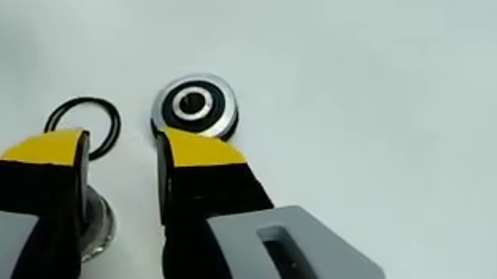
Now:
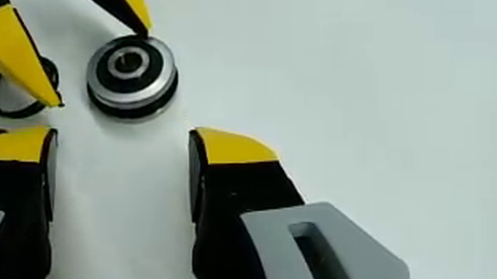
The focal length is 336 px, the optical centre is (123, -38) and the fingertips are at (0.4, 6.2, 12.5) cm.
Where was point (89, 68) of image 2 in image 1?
[154, 110]
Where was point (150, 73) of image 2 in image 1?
[214, 113]
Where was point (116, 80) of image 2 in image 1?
[182, 120]
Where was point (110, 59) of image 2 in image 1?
[174, 100]
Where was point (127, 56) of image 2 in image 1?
[190, 96]
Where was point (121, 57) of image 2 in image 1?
[184, 98]
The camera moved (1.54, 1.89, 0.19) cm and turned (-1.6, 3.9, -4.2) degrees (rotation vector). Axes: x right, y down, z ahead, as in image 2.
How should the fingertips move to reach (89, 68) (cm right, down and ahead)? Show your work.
Same point in image 1: (154, 110)
Lens distortion: too large to triangulate
Depth ~ 15.4 cm
Right of the camera ~ -1.6 cm
Down from the camera ~ 5.1 cm
From the fingertips = (right, down, depth) - fingertips = (-1.6, 5.1, 15.4) - (0.4, 6.2, 12.5) = (-2.0, -1.1, 2.9) cm
Would the fingertips close on that exact spot? no
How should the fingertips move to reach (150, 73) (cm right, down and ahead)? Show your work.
Same point in image 1: (214, 113)
Lens distortion: too large to triangulate
Depth ~ 14.4 cm
Right of the camera ~ 1.2 cm
Down from the camera ~ 5.0 cm
From the fingertips = (right, down, depth) - fingertips = (1.2, 5.0, 14.4) - (0.4, 6.2, 12.5) = (0.8, -1.2, 1.9) cm
Would the fingertips close on that exact spot? no
